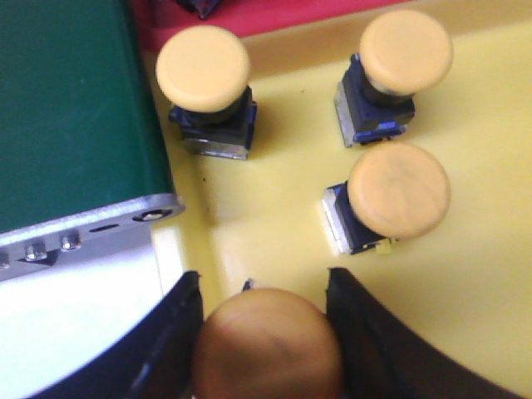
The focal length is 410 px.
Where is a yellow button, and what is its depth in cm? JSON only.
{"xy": [202, 71], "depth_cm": 16.4}
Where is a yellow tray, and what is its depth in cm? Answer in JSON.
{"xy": [457, 283], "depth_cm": 21.9}
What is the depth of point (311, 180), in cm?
23.3
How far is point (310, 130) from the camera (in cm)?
24.0
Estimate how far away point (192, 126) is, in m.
0.20
